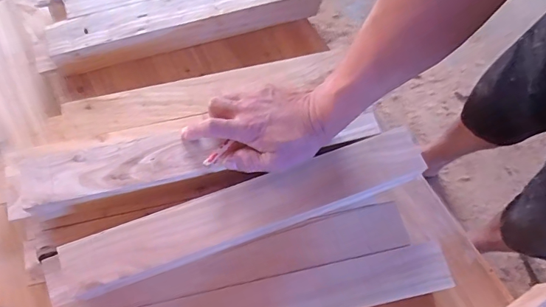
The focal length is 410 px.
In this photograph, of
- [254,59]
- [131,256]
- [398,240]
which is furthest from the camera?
[254,59]

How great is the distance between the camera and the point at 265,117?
461 mm

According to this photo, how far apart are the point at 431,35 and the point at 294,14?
364 millimetres

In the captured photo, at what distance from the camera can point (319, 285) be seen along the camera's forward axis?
50.0cm

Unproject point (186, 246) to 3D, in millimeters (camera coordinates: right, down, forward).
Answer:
(-97, 103, 438)

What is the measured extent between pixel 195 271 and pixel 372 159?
25.2 cm

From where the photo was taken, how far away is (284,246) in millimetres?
513

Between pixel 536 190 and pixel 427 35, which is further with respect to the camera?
pixel 536 190

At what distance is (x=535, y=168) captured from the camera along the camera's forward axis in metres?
1.342

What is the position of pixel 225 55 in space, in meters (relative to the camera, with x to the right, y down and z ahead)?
(-0.084, -0.165, 0.706)

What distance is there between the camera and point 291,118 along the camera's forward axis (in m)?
0.467

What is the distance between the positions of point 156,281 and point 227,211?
5.05 inches

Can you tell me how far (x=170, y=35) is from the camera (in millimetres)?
636

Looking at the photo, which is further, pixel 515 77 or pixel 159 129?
pixel 515 77

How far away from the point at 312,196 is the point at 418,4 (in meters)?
0.220

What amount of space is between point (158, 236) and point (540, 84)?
2.070ft

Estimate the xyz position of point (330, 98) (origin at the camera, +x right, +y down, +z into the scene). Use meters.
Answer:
(0.056, -0.055, 0.442)

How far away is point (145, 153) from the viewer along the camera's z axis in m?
0.475

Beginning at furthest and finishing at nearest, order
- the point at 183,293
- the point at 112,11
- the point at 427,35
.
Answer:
the point at 112,11 > the point at 183,293 > the point at 427,35

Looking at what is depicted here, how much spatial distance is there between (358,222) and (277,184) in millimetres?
130

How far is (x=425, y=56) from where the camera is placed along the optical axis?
1.293ft

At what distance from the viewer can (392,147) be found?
52.1 centimetres

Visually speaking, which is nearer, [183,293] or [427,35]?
[427,35]
